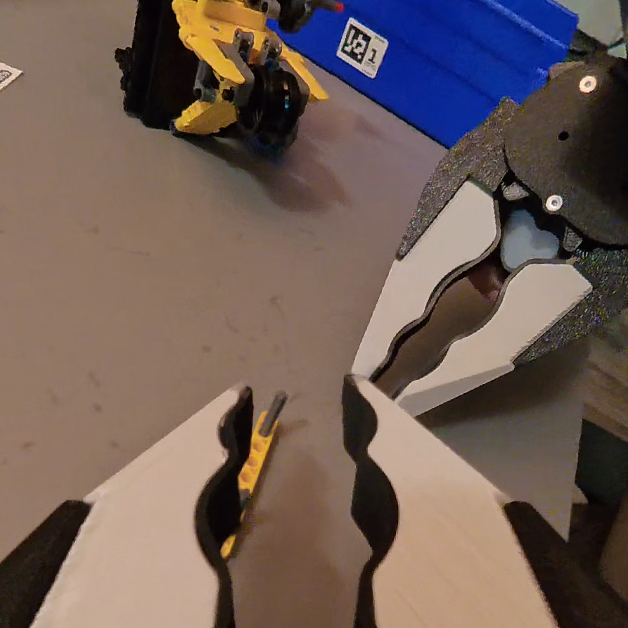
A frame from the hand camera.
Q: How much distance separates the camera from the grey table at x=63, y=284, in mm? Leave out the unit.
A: 253
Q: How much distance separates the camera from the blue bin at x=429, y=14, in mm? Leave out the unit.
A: 525
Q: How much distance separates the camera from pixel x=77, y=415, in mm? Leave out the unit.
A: 205
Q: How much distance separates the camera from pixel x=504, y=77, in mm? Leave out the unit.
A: 520
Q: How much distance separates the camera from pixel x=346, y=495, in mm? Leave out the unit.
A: 223
